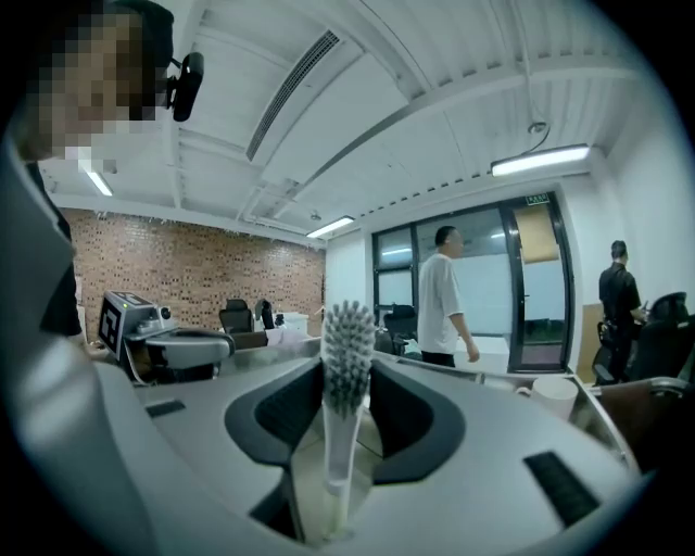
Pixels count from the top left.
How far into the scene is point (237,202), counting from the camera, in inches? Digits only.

99.9

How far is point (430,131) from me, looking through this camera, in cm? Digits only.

133.2

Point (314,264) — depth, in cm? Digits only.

423.9

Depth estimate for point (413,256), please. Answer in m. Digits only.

3.017

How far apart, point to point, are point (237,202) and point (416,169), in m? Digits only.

3.046

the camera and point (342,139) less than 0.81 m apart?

No

